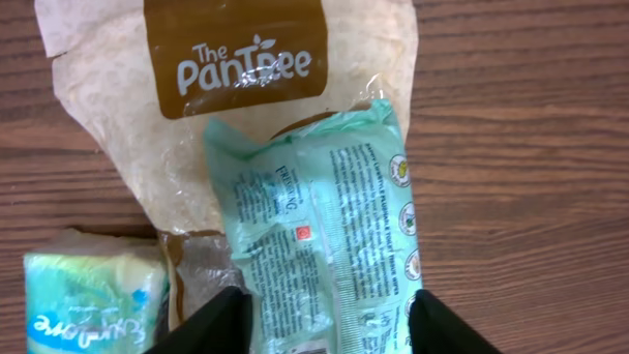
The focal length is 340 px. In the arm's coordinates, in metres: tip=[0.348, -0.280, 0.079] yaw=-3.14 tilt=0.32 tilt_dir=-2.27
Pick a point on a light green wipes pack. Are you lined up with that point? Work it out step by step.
Light green wipes pack: at (315, 192)
Where the gripper would land: (304, 256)
Offset right in the image: about 0.005 m
Offset up in the image: about 0.024 m
Image right, in the arm's axes = (cos(yaw), sin(yaw)) = (cos(-3.14), sin(-3.14)) = (-1.000, -0.002)
Image up, in the arm's axes = (-sin(yaw), cos(yaw)) = (0.002, -1.000)
Move = offset right * image right + offset up * image up = 0.005 * (-1.000, -0.002) + 0.024 * (0.002, -1.000) = (-0.005, -0.024) m
Target = tip + move = (0.348, -0.280) + (-0.005, -0.024) = (0.343, -0.304) m
Length of the move = sqrt((-0.005)^2 + (-0.024)^2) = 0.025 m
Lined up (within 0.02 m)? 0.025 >= 0.02, so no
